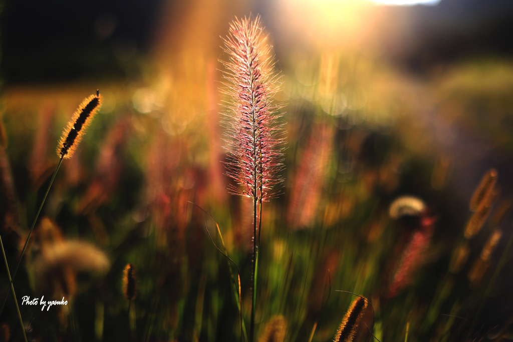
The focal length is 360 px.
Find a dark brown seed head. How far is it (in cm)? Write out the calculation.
Pixel: (78, 125)
Opposite edges: (60, 155), (98, 91)
Size in pixels = √((98 − 60)² + (155 − 91)²) = 74 px
Real size ≈ 5.7 cm
Distance = focal length × real size ÷ size in pixels = 360 × 5.7 ÷ 74 = 27.7 cm
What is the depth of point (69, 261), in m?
0.347
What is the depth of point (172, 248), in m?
0.399
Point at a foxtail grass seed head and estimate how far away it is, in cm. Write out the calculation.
Pixel: (252, 112)
Opposite edges: (244, 18), (258, 198)
Size in pixels = √((258 − 244)² + (198 − 18)²) = 181 px
Real size ≈ 14.1 cm
Distance = focal length × real size ÷ size in pixels = 360 × 14.1 ÷ 181 = 28.0 cm
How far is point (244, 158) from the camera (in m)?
0.271
